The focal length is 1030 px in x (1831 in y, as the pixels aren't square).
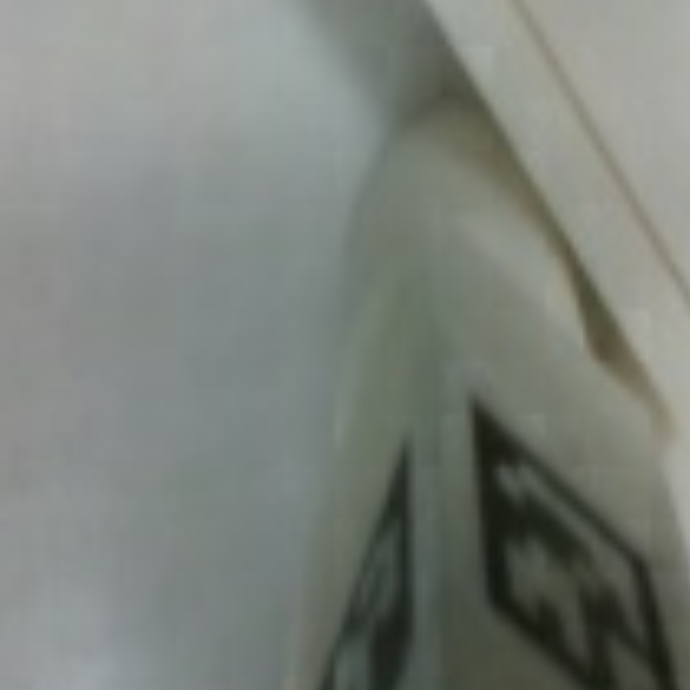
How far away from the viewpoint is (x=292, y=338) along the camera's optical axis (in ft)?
0.532

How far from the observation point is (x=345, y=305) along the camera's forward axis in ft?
0.499

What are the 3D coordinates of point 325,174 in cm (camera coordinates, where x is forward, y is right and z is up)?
(15.6, -0.3, 1.4)

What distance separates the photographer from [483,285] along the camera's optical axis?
4.78 inches

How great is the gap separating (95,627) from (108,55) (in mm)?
55

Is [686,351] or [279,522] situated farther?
[279,522]

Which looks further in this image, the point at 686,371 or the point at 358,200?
the point at 358,200

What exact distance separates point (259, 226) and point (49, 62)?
1.30 inches

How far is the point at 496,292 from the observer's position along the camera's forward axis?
123 mm

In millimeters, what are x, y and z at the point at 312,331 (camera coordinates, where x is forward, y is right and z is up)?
(162, -5, 1)

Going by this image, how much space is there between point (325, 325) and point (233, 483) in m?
0.022

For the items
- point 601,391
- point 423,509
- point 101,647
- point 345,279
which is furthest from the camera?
point 101,647

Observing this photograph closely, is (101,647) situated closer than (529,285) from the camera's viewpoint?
No

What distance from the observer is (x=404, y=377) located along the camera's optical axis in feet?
0.356

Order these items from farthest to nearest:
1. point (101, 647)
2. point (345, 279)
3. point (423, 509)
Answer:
point (101, 647), point (345, 279), point (423, 509)

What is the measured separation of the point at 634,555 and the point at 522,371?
0.018 meters

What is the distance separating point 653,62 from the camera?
0.407ft

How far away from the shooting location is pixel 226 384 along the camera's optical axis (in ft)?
0.539

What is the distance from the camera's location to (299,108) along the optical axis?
0.154m

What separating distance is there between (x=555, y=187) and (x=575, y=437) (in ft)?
0.078

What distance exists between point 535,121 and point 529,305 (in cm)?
1.3

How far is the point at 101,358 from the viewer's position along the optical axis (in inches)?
6.46

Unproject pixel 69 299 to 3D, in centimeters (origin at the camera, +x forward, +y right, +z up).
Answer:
(16.2, -4.2, 0.4)
